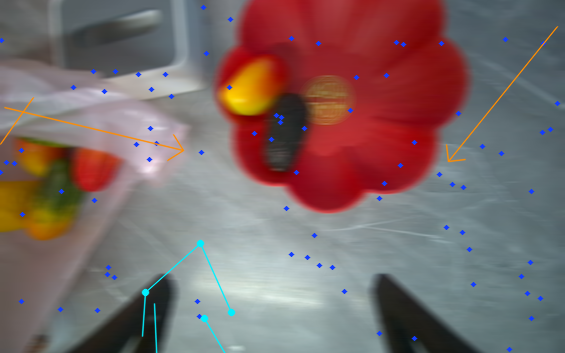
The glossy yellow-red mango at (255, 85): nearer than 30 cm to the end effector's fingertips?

Yep

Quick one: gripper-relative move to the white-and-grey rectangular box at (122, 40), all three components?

18.5 cm left / 11.3 cm up / 22.5 cm forward

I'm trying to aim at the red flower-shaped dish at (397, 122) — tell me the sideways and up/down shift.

14.4 cm right / 3.1 cm up

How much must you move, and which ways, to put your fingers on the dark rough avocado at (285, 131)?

1.3 cm right / 2.8 cm up / 14.3 cm forward

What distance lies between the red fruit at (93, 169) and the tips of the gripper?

32.0 cm

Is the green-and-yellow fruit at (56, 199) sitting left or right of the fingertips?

Left

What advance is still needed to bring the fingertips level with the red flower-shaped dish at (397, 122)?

16.6 cm

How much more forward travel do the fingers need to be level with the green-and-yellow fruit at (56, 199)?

17.9 cm

